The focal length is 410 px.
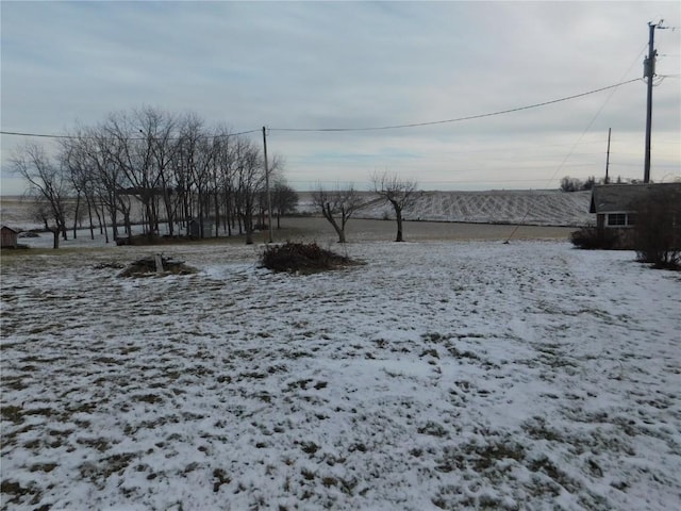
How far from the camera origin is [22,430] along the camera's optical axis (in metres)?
3.64

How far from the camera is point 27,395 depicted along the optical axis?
14.1ft

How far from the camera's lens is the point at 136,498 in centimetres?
279

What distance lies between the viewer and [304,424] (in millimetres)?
3701

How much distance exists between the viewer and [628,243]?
17.7 metres

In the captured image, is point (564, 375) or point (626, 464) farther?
point (564, 375)

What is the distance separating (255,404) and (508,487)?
2.33 metres

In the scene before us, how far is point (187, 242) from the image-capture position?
43031 millimetres

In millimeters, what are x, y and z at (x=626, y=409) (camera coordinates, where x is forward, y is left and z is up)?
(3832, -2644, -1423)

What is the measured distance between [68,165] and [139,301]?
163 ft

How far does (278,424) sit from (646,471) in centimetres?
286

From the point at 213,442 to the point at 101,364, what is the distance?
2.58 metres

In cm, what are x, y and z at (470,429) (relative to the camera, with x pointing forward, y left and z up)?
(357, -112, -150)

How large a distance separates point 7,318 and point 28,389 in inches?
157

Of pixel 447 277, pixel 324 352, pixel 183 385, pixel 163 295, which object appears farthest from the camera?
pixel 447 277

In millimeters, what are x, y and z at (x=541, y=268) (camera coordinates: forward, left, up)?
(12625, -6115, -405)

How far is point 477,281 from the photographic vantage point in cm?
1042

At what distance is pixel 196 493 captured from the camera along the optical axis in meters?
2.84

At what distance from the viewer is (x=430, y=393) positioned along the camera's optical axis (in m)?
4.23

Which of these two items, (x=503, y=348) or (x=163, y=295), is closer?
(x=503, y=348)

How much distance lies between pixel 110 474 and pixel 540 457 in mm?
3230

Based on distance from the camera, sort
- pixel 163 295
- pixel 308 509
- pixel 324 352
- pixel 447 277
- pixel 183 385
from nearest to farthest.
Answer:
pixel 308 509, pixel 183 385, pixel 324 352, pixel 163 295, pixel 447 277

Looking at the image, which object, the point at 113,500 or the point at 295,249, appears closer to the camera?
the point at 113,500
